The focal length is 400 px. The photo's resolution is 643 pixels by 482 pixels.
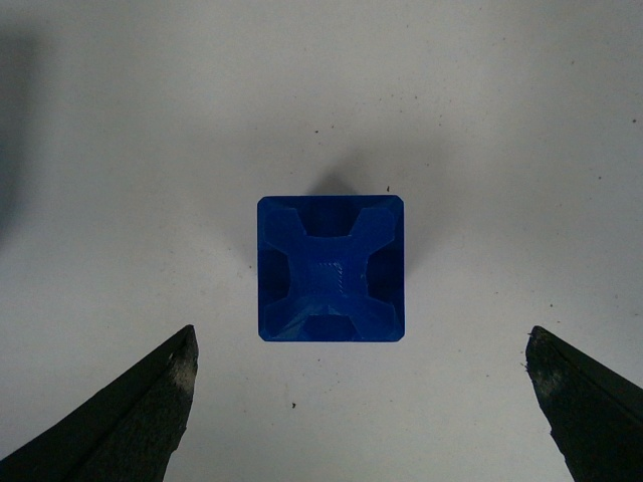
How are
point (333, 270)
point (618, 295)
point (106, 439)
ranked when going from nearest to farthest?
point (106, 439)
point (333, 270)
point (618, 295)

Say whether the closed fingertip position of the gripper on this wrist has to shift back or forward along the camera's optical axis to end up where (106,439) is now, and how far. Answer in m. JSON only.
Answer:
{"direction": "back", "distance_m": 0.037}

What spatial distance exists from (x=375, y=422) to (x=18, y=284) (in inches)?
7.49

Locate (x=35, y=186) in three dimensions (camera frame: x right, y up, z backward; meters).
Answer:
(-0.144, 0.030, -0.200)

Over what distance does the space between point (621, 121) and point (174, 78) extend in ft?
0.710

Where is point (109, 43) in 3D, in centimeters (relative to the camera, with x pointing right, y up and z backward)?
(-10.7, 10.2, -19.9)

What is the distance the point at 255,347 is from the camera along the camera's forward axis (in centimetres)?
19.4

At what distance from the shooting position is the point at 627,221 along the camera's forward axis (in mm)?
187

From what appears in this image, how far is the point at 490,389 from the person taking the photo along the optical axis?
7.43 inches

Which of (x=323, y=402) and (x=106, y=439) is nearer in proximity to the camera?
(x=106, y=439)

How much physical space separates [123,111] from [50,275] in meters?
0.090

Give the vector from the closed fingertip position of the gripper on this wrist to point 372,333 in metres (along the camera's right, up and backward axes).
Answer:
(0.007, -0.004, -0.022)

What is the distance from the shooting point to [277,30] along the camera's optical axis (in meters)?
0.195

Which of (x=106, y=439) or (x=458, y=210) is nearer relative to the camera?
(x=106, y=439)

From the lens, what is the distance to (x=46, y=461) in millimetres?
58

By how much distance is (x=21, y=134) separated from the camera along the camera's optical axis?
0.201 meters

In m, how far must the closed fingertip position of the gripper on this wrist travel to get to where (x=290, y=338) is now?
0.031

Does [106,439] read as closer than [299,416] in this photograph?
Yes

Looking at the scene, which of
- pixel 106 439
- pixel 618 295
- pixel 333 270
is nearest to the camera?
pixel 106 439

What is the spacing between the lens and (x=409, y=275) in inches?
7.51

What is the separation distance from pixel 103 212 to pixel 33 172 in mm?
43

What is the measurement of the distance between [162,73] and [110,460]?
0.606ft

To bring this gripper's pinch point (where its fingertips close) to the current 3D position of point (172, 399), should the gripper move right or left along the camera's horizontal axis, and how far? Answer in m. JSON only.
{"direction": "left", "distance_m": 0.040}

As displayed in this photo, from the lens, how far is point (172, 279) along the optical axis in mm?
196

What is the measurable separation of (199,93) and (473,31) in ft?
0.447

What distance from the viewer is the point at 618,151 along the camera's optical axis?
187 millimetres

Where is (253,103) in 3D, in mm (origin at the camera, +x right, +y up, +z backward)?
(-33, 69, -195)
